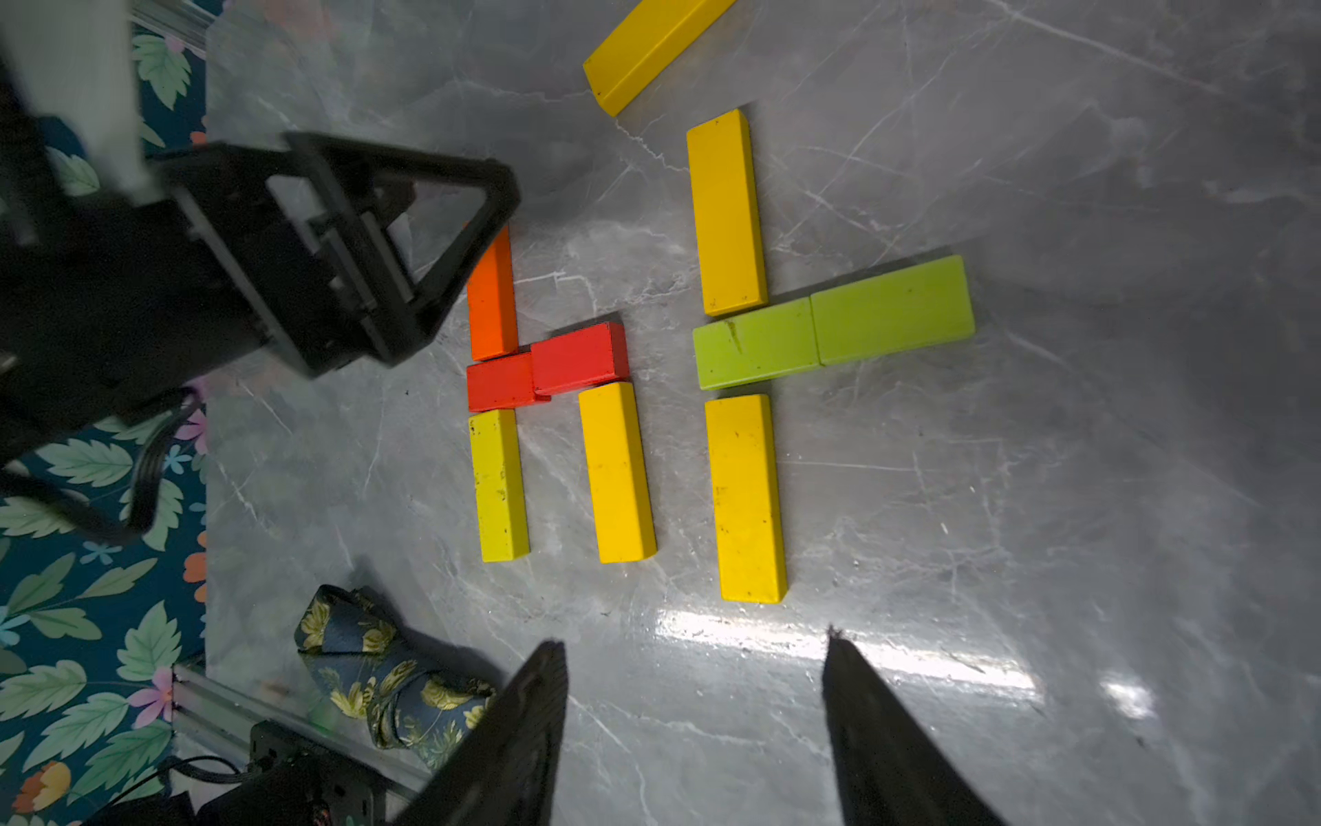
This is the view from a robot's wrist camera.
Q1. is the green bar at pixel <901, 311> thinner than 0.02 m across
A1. no

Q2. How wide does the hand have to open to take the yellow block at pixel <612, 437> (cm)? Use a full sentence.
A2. The yellow block at pixel <612, 437> is roughly 3.2 cm across.

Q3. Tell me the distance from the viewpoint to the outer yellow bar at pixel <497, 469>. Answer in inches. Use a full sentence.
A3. The outer yellow bar at pixel <497, 469> lies at roughly 11.6 in from the camera.

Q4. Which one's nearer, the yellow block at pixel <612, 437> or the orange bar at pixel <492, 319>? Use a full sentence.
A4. Of the yellow block at pixel <612, 437> and the orange bar at pixel <492, 319>, nearest the camera position is the yellow block.

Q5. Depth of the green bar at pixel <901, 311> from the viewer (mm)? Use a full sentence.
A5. Relative to the camera, the green bar at pixel <901, 311> sits at a depth of 190 mm.

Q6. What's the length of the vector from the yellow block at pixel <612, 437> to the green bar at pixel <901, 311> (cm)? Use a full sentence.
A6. The distance of the yellow block at pixel <612, 437> from the green bar at pixel <901, 311> is about 15.1 cm.

